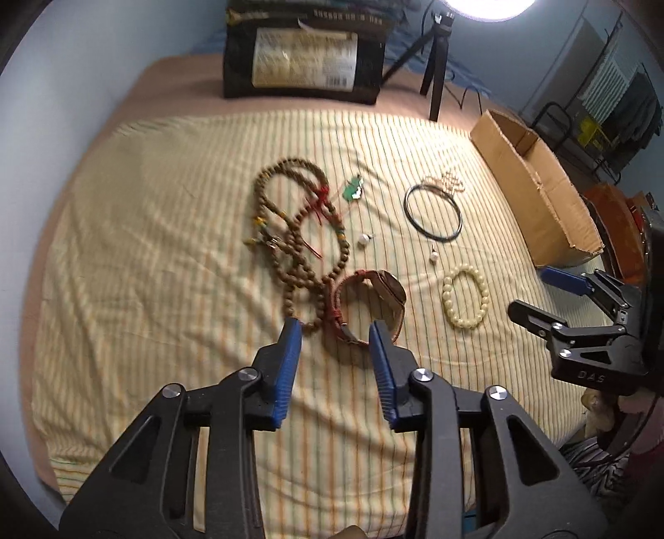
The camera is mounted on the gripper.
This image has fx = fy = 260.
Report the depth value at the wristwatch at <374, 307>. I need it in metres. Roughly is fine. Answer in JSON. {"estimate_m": 0.20}
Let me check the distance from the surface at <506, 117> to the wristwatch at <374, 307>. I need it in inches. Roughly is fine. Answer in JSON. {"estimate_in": 16}
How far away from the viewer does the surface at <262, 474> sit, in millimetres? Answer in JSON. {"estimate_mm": 126}
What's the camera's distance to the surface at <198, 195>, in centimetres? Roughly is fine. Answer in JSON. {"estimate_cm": 21}
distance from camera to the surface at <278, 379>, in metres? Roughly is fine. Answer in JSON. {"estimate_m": 0.07}
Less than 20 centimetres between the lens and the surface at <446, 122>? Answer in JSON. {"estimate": false}
